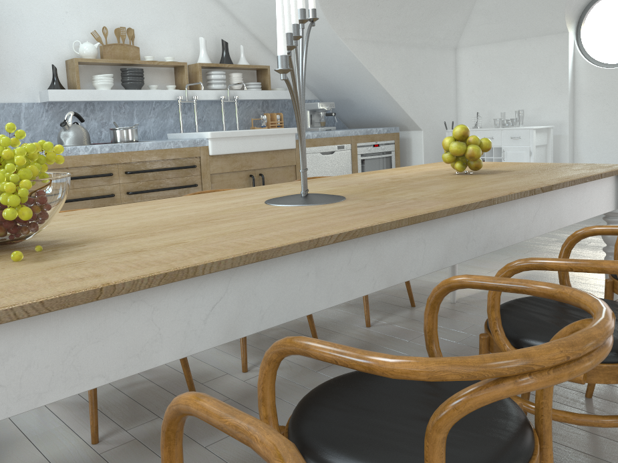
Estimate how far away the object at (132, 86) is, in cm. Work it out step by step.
Edges: (121, 83), (144, 83)
Physical size ≈ 21.1 cm
Size in pixels = 144 - 121 = 23 px
Focal length ≈ 590 px
Distance from the camera = focal length × physical size / size in pixels = 590 × 21.1 / 23 = 541.3 cm
